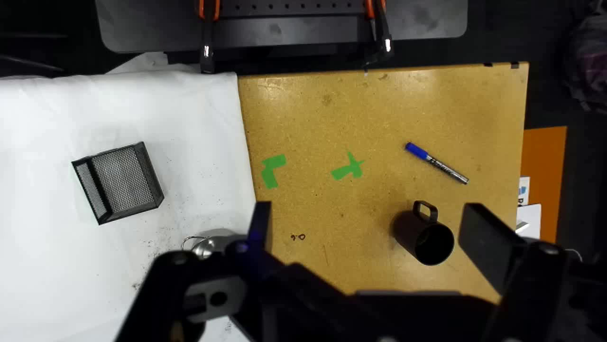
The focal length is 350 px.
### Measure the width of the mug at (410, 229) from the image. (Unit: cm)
Around 8.4 centimetres

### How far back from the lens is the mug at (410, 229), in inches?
Around 26.4 inches

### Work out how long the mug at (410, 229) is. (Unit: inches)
Around 4.6 inches

